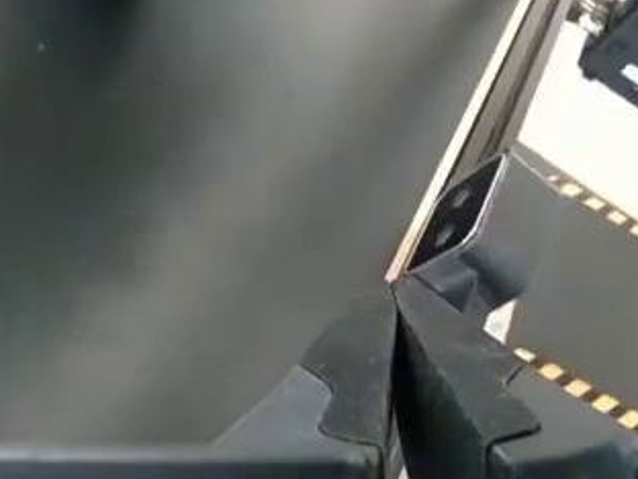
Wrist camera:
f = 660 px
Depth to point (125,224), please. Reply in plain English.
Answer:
Around 8.8 inches.
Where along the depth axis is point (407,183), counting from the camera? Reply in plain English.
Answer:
10.7 inches or so.
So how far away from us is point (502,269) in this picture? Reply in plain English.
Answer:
Approximately 8.0 inches.
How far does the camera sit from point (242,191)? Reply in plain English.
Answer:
Around 9.6 inches.
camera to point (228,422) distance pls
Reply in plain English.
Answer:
It's roughly 8.3 inches from the lens.
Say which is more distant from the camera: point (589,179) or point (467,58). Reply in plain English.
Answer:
Looks like point (589,179).
